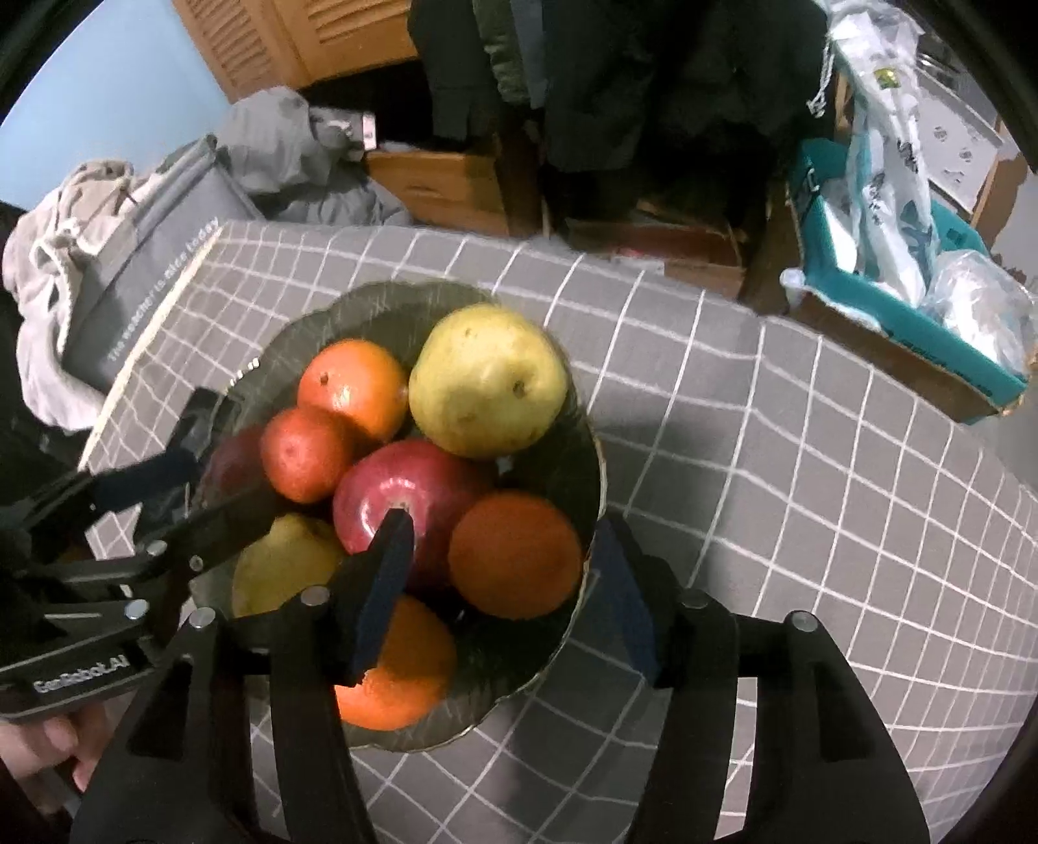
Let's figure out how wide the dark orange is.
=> approx. 4.6 centimetres
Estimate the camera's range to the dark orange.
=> approx. 12.2 centimetres
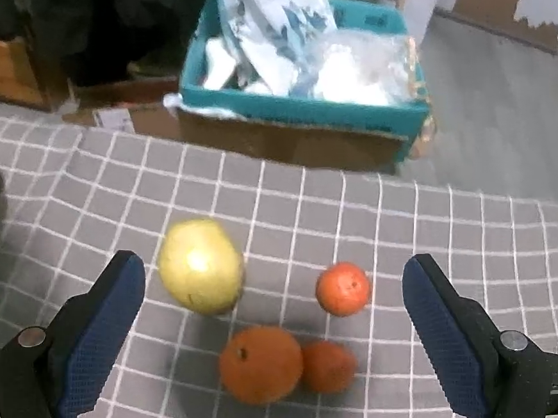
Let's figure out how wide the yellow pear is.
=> approx. 6.8 centimetres
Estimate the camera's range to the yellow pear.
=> approx. 28.6 centimetres
